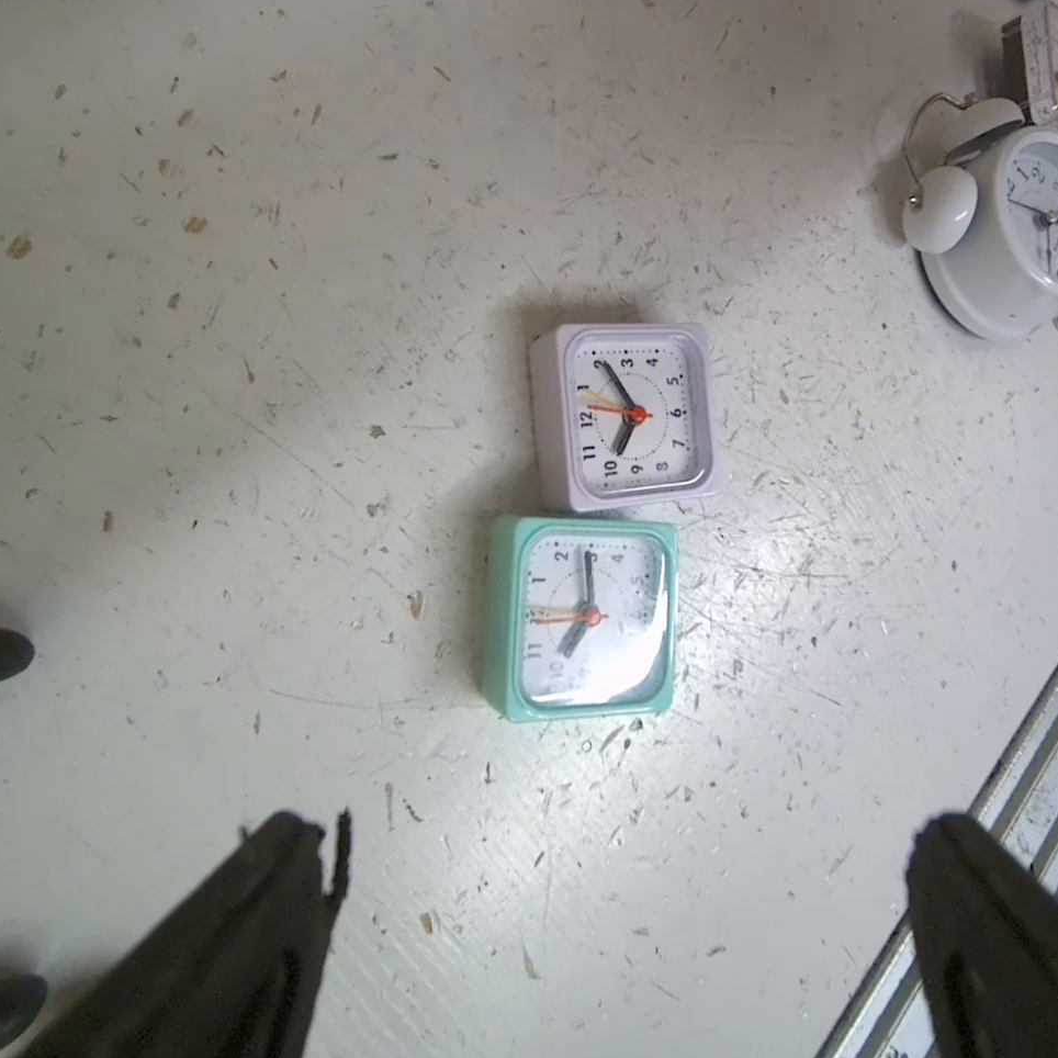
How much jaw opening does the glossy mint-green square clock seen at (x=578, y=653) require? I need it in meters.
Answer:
The real-world width of the glossy mint-green square clock seen at (x=578, y=653) is close to 0.062 m.
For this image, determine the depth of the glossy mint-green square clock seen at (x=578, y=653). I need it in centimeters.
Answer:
The glossy mint-green square clock seen at (x=578, y=653) is at a depth of 23.3 cm.
